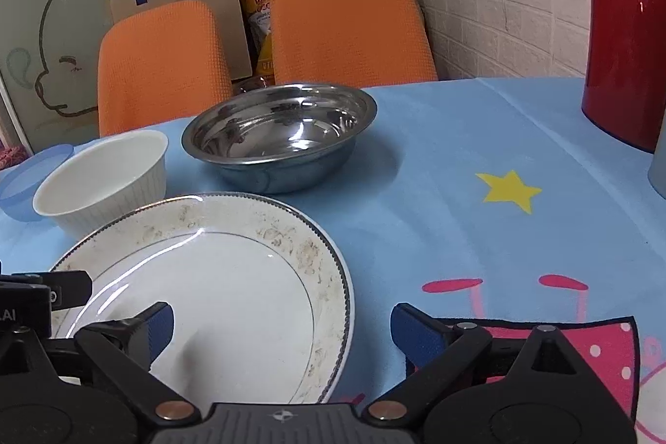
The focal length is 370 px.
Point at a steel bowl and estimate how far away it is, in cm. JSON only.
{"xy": [280, 139], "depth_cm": 29.0}
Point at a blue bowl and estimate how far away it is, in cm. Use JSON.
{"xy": [20, 198], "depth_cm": 25.6}
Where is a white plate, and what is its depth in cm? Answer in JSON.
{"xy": [256, 284], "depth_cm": 18.0}
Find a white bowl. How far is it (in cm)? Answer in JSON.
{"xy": [74, 191], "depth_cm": 26.9}
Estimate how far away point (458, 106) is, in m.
0.323
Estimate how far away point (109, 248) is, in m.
0.204
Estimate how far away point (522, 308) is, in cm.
14.3
